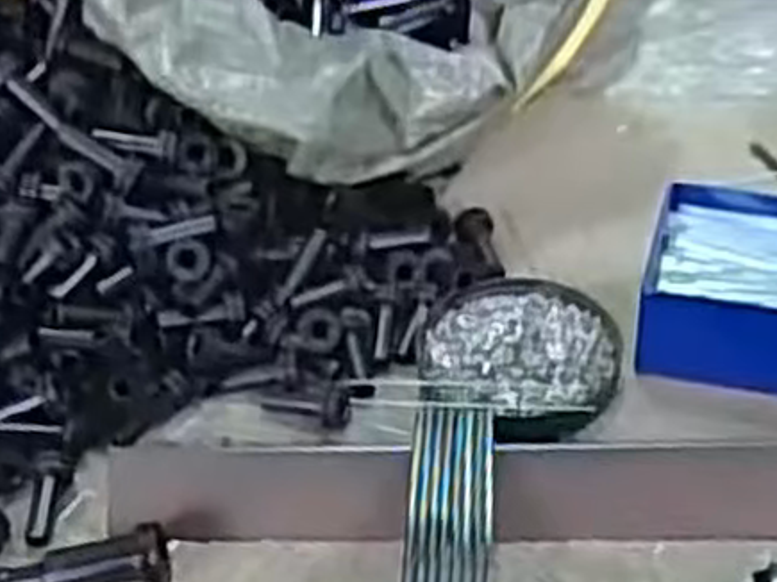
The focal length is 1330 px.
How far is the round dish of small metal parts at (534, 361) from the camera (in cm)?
56.0
